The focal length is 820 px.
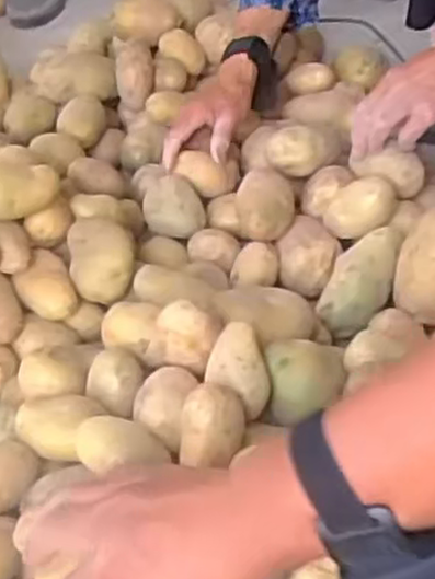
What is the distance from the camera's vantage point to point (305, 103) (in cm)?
111.4

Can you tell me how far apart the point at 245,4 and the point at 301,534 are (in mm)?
761

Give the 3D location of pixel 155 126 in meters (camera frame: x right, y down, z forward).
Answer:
(-0.083, -0.215, 1.058)

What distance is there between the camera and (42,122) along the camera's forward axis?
1047mm

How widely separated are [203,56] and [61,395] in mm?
629

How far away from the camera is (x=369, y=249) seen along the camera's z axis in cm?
81.7

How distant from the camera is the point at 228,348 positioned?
0.64 meters

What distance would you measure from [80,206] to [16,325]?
159 millimetres

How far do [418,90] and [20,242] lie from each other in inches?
16.84

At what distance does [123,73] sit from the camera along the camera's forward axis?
3.472ft

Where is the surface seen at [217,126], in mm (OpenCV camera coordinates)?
(-2, -186, 924)

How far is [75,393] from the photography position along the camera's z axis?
67.9cm

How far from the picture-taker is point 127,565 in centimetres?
42.8

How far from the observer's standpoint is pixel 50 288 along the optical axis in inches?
30.90

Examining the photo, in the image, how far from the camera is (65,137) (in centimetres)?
99.0

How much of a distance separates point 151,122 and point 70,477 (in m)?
0.58

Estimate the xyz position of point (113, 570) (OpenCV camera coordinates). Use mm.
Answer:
(-56, 146, 433)
